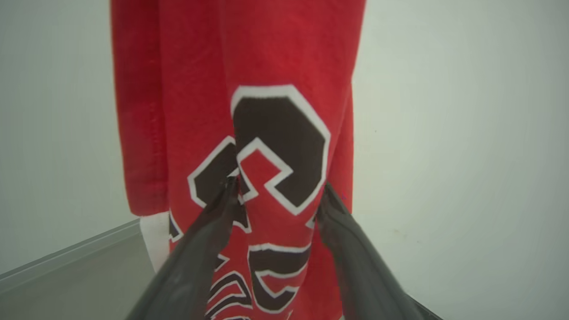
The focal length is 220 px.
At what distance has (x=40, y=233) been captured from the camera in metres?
0.505

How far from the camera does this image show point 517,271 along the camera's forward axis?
0.346m

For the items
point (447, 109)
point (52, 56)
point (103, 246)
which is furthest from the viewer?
point (103, 246)

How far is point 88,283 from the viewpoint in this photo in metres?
0.572

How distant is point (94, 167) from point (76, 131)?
10.2 centimetres

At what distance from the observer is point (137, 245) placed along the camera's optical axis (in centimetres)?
70.1

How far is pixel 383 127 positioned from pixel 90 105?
694 millimetres

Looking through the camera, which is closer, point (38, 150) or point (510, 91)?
point (510, 91)

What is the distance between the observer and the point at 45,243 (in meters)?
0.516

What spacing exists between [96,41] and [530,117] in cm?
85.2

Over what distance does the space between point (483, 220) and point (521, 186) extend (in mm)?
83

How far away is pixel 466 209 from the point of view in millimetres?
389

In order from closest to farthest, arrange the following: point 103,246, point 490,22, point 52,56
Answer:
point 490,22, point 52,56, point 103,246

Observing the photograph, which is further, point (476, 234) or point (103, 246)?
point (103, 246)

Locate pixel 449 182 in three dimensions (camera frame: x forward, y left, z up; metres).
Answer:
(0.401, -0.304, -0.041)

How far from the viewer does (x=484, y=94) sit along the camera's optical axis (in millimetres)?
335

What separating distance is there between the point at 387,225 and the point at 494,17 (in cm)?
42.2

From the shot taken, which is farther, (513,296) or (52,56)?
(52,56)

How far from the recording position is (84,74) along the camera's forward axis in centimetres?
51.6

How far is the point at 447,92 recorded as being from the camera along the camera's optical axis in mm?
373

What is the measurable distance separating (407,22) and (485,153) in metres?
0.256

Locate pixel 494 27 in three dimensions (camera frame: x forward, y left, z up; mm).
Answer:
(308, -296, 187)

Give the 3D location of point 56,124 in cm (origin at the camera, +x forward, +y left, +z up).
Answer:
(49.5, 52.8, 8.2)
